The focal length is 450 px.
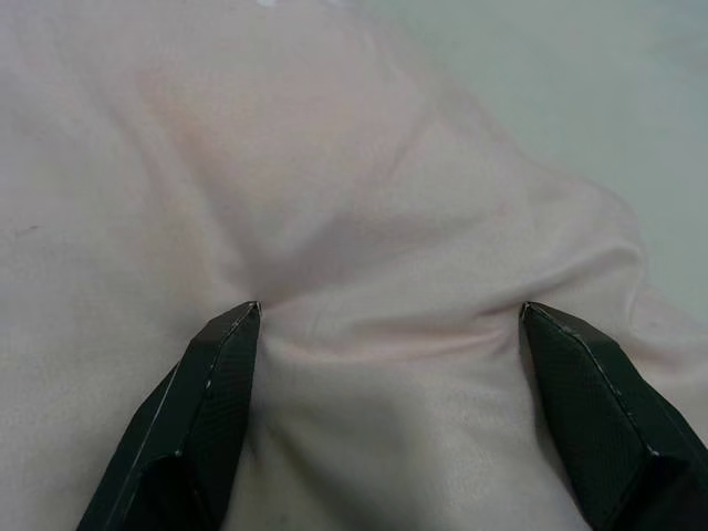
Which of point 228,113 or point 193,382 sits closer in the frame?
point 193,382

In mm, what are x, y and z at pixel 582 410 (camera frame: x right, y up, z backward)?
(42, -28, -82)

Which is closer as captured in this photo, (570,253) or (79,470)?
(79,470)

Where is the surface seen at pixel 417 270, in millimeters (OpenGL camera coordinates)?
(15, -3, -106)

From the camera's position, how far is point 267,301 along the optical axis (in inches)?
4.05

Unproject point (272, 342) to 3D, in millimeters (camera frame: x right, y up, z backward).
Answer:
(-18, -19, -98)

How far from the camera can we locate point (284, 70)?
0.114m

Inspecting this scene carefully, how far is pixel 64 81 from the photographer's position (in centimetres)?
11.6

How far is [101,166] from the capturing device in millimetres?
103

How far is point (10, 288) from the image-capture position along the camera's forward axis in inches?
3.50

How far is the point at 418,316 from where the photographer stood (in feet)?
0.331

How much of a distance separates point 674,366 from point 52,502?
0.439 feet

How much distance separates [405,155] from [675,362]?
3.26 inches

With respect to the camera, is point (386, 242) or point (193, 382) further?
point (386, 242)

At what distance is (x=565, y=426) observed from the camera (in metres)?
0.087

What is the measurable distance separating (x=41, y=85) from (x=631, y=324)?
0.161 m

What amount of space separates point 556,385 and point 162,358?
0.268ft

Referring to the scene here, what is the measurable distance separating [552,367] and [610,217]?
2.17 inches

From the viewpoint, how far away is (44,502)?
0.247 ft

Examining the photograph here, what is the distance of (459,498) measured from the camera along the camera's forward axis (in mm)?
80

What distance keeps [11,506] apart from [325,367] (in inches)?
2.29
